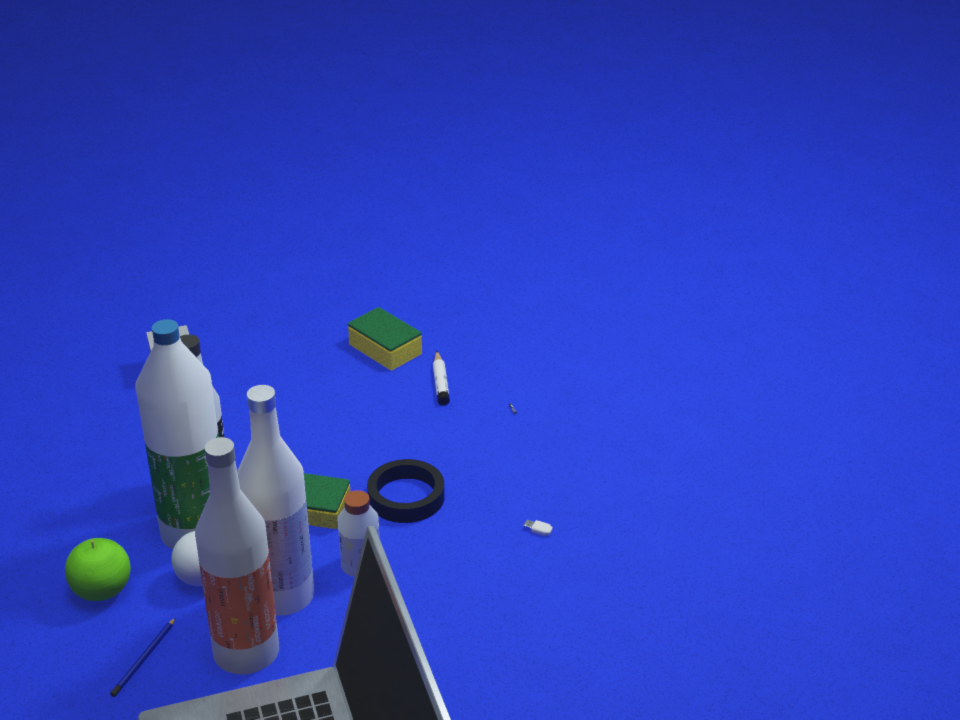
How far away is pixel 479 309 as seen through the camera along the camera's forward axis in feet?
7.572

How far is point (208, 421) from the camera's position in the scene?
5.822ft

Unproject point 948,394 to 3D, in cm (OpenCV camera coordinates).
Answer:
(66.6, 4.9, 212.7)

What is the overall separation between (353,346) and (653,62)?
3.760ft

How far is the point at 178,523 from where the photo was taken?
183.6 cm

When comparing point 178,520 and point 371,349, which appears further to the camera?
point 371,349

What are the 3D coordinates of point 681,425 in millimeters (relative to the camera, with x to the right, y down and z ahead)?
(279, 91, 2071)

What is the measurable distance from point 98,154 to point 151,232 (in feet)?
1.031

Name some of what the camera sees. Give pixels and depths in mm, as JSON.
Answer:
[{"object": "pen", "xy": [142, 658], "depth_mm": 1711}, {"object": "bottle", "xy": [176, 430], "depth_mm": 1751}]

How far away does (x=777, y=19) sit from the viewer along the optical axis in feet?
10.577

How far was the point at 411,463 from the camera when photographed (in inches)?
77.45

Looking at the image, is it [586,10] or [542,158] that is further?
[586,10]

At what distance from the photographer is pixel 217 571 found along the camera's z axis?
5.281 feet

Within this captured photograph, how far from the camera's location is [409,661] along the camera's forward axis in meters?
1.461

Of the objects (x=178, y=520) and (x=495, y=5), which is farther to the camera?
(x=495, y=5)

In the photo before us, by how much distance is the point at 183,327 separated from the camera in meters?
2.167

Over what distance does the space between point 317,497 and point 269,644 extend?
251mm

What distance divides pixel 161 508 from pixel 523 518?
0.453 meters
